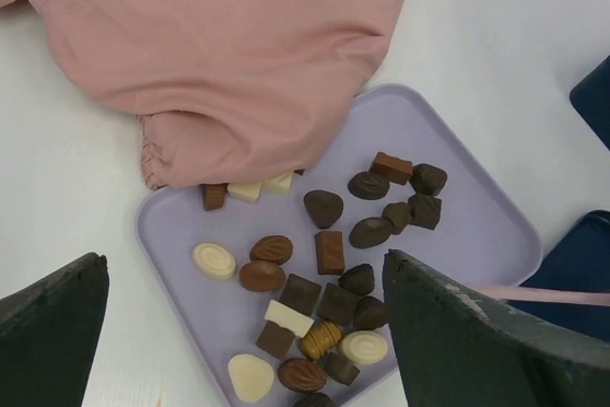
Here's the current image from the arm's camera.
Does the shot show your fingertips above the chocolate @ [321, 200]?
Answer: No
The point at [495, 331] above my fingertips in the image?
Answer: No
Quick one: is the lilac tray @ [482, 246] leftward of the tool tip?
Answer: No
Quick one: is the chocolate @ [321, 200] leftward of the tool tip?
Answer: No
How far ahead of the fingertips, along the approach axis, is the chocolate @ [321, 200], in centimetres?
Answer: 17.0 centimetres
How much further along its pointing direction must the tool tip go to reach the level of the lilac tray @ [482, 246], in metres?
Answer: 0.151 metres
